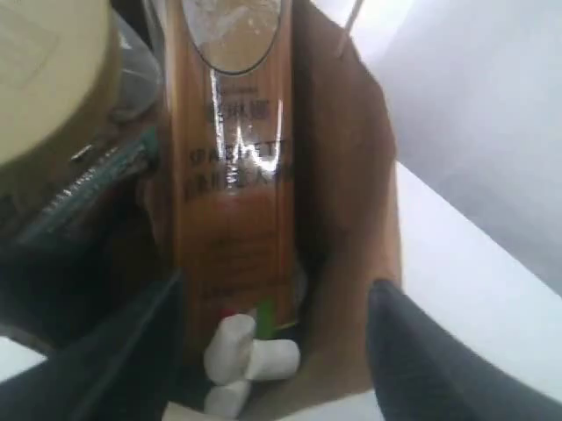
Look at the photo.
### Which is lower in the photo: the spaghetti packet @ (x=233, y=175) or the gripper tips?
The gripper tips

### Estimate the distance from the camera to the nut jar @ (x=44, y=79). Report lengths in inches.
5.0 inches

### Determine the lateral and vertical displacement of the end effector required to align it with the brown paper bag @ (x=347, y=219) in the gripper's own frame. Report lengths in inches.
Right by 1.6 inches, then down by 1.1 inches

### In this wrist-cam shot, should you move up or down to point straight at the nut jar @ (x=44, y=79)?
Up

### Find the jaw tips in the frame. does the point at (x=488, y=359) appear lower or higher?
Lower

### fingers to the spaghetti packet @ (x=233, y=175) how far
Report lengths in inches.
4.6 inches

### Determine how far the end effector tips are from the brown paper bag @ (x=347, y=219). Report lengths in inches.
5.1 inches

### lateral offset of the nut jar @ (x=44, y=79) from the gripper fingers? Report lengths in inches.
Left by 2.7 inches

